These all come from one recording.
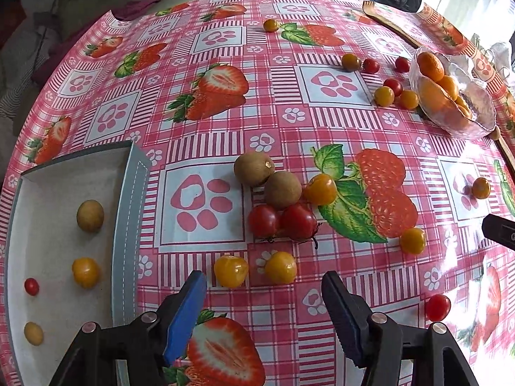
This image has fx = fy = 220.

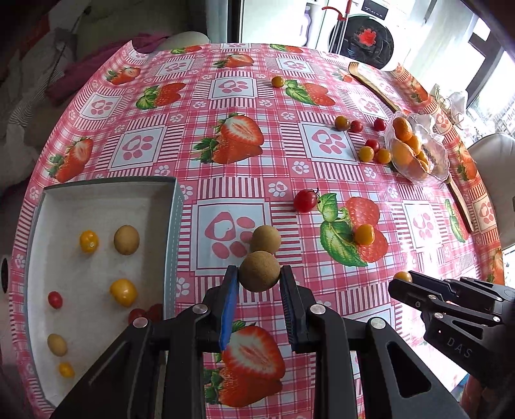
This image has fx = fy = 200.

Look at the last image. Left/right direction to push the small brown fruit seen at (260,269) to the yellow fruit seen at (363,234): right.
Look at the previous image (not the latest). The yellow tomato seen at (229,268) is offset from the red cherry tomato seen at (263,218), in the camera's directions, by 0.8 in left, 1.2 in down and 0.2 in back.
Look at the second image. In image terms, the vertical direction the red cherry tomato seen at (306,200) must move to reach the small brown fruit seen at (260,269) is down.
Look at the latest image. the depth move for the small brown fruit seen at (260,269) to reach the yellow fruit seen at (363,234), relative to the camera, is farther
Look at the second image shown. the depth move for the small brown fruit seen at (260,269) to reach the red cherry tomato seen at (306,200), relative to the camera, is farther
